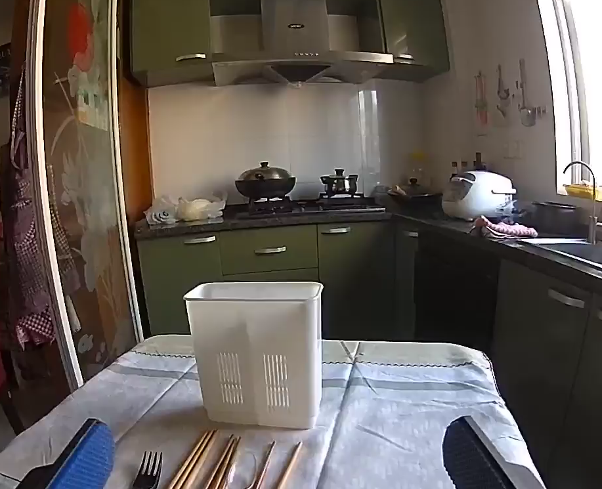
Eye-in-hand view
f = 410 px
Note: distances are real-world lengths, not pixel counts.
1. How far is it from point (279, 151) over to point (318, 138)?
about 0.25 meters
2. How far is it from point (214, 72) over to point (344, 98)?
about 0.85 meters
3. How far is it from point (142, 311) over to point (146, 430)?
about 1.58 meters
4. Which lies at the greater depth: point (214, 72) or point (279, 151)?
point (279, 151)
5. point (142, 311) vs point (344, 98), which is further away
point (344, 98)
